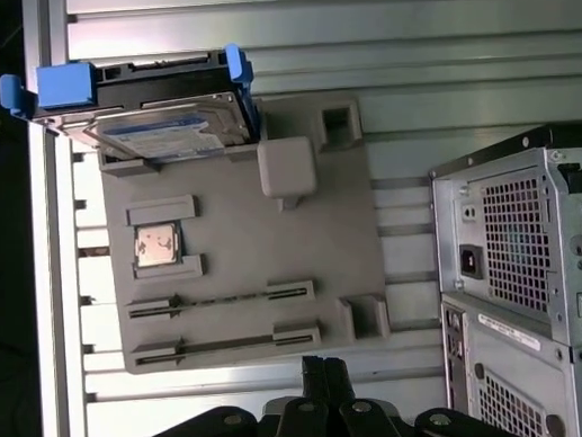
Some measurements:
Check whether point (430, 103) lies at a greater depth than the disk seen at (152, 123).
Yep.

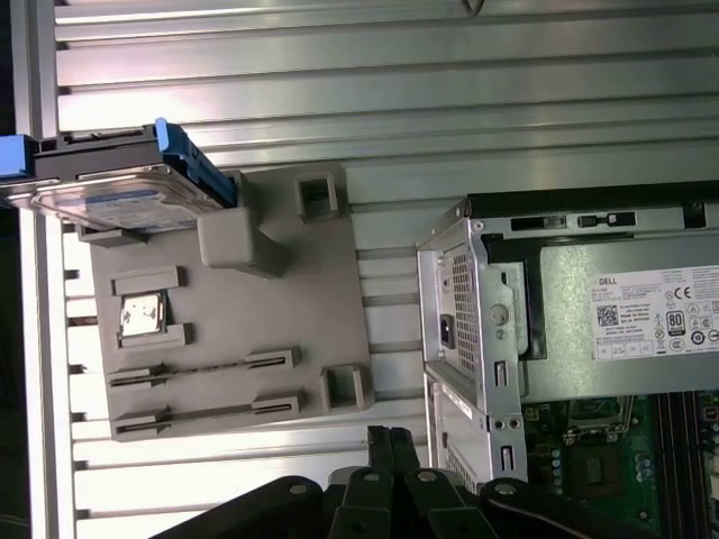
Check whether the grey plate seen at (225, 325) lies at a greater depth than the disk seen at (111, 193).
Yep.

